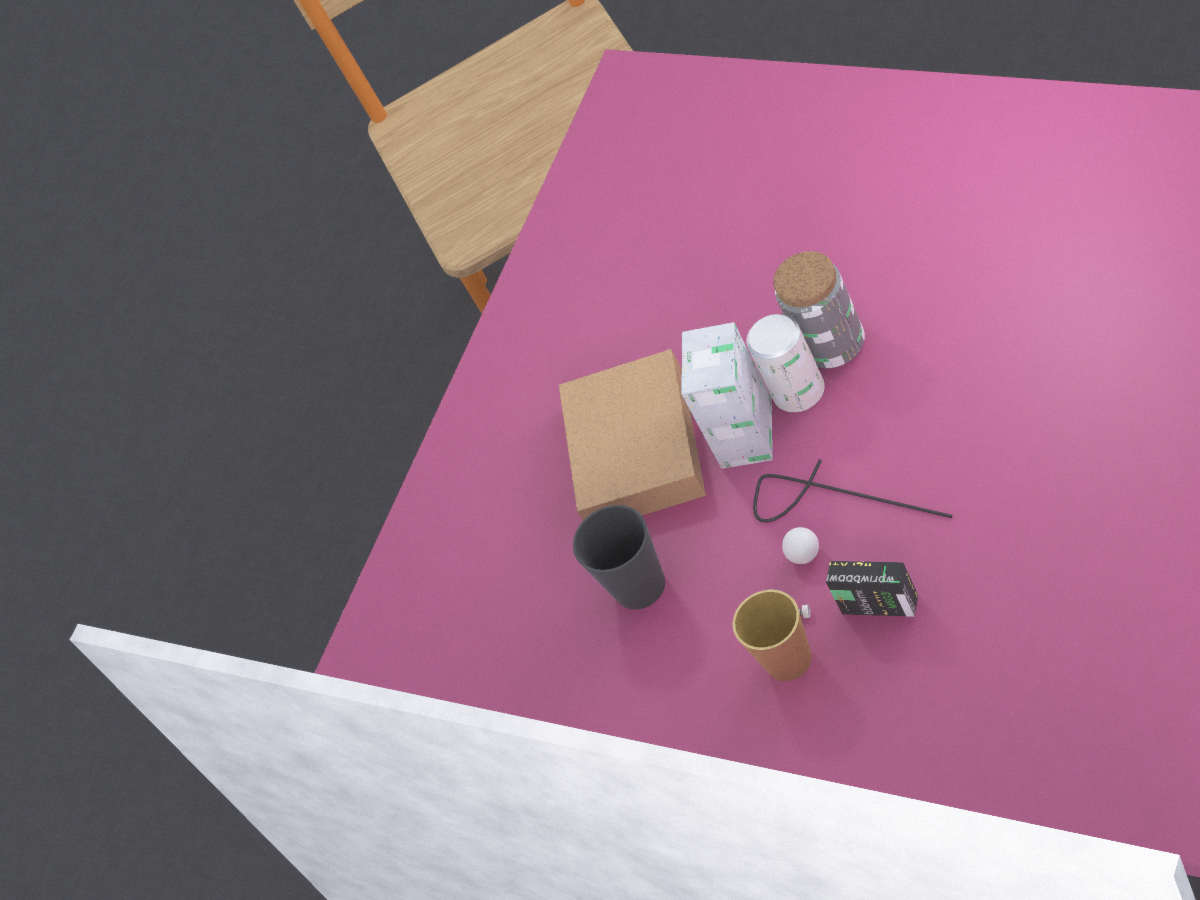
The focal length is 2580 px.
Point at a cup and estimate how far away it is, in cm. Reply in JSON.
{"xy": [620, 555], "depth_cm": 307.6}
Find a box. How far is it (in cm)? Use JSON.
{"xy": [872, 588], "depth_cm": 289.4}
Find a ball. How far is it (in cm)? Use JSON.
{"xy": [800, 545], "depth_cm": 298.7}
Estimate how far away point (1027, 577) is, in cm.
290.9
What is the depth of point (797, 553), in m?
2.989
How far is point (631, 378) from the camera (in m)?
3.199
